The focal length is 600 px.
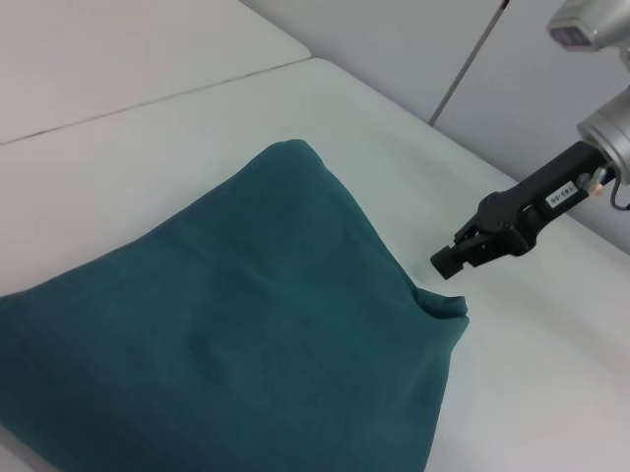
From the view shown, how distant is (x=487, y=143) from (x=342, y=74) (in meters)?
0.211

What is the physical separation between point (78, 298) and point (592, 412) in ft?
1.254

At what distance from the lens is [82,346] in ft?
1.053

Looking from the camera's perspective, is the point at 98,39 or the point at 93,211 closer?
the point at 93,211

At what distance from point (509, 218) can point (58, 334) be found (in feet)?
1.053

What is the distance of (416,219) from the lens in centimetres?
58.4

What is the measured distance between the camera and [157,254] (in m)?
0.395

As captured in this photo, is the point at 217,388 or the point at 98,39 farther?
the point at 98,39

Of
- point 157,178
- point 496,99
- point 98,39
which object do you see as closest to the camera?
point 157,178

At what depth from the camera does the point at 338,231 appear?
1.599 ft

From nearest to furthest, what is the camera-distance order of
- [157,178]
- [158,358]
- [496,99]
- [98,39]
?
1. [158,358]
2. [157,178]
3. [98,39]
4. [496,99]

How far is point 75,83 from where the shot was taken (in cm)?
51.3

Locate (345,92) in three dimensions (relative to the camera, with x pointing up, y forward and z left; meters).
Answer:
(0.185, 0.757, -0.046)

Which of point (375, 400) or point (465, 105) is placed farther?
point (465, 105)

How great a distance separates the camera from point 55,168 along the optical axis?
1.381 ft

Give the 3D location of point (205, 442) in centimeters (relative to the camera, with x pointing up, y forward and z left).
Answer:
(-10.4, 30.8, 5.2)

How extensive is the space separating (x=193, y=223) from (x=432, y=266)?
0.721ft

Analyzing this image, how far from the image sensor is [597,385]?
49.4 cm

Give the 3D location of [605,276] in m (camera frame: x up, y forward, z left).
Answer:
(-0.041, 0.661, -0.325)

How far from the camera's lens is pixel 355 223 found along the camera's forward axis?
501 millimetres

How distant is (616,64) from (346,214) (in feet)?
1.318

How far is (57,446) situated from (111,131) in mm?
275

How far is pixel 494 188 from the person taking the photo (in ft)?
2.372
